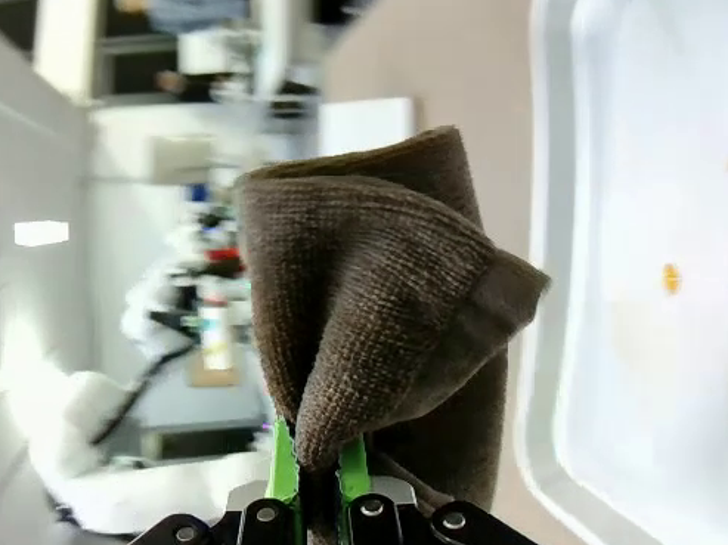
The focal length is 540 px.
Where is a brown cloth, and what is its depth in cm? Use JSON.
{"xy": [389, 306], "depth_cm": 11.3}
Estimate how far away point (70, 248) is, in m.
5.13
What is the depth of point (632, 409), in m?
0.27
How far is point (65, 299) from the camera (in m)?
4.83
